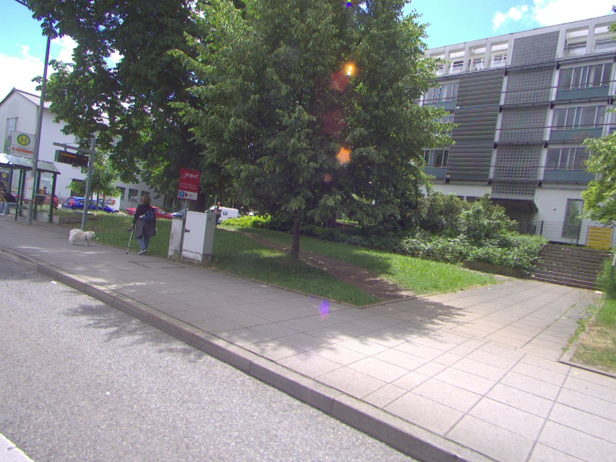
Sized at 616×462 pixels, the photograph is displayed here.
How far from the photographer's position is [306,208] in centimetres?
893

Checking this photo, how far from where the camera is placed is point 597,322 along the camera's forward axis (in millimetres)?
7615

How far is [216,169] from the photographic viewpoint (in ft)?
58.2

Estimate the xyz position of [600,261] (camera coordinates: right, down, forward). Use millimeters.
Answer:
(12933, 1280, 16392)

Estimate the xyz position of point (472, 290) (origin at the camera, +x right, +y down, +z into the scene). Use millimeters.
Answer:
(4791, 1662, 10860)

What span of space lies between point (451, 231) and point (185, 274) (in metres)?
17.0

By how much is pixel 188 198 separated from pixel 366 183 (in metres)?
6.56

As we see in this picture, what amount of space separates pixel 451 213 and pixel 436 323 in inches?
741

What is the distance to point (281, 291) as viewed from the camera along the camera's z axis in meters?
7.69

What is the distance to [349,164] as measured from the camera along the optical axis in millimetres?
8373

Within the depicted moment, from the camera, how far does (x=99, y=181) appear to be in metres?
27.9

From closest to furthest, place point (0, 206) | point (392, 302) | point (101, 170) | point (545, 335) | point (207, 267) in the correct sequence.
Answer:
1. point (545, 335)
2. point (392, 302)
3. point (207, 267)
4. point (0, 206)
5. point (101, 170)

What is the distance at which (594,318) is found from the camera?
836cm

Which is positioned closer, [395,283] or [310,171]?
[310,171]

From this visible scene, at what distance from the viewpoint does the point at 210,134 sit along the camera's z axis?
8402mm

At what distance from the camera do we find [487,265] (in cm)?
1714

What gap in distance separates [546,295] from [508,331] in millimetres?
6896

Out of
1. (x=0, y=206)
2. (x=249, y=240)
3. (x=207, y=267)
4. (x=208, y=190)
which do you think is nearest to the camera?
(x=207, y=267)

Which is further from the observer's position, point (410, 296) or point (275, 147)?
point (410, 296)

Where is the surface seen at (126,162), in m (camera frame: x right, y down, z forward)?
(-9.76, -3.54, 20.81)

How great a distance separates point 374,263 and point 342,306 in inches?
246

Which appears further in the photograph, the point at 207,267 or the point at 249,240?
the point at 249,240

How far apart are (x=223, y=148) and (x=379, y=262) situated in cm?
677
